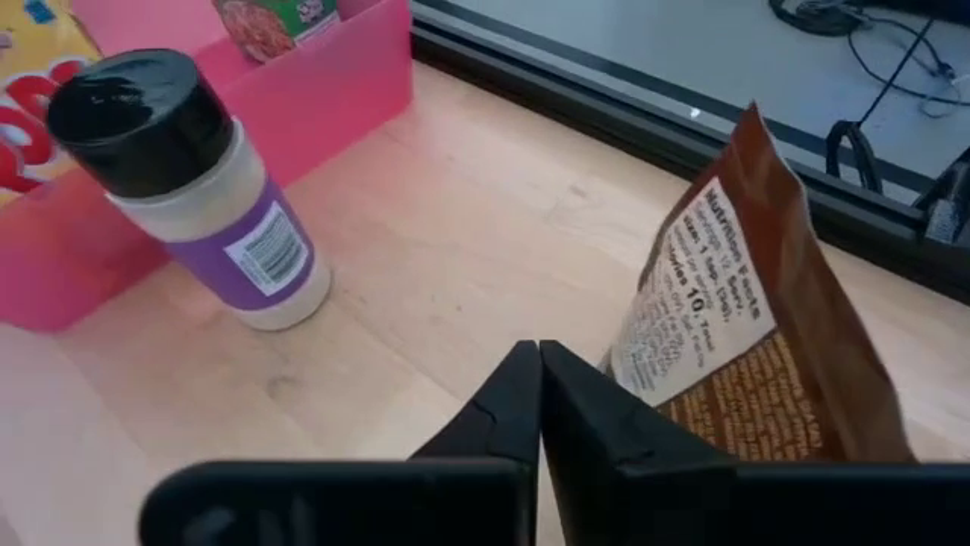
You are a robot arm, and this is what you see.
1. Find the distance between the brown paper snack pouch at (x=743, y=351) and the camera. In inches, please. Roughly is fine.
Roughly 4 in.
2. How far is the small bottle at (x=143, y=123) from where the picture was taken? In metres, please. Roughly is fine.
Roughly 0.13 m.
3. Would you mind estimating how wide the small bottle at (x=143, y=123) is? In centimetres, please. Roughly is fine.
Roughly 4 cm.
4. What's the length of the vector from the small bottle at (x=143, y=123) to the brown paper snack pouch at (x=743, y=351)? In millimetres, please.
Roughly 161 mm.
